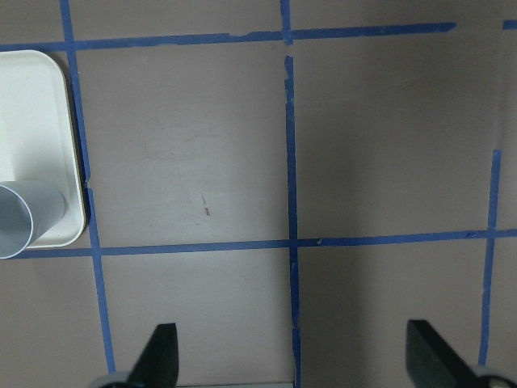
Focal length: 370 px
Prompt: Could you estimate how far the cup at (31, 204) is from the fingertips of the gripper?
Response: 32.1 centimeters.

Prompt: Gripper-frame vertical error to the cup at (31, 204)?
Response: Up by 2.5 centimeters.

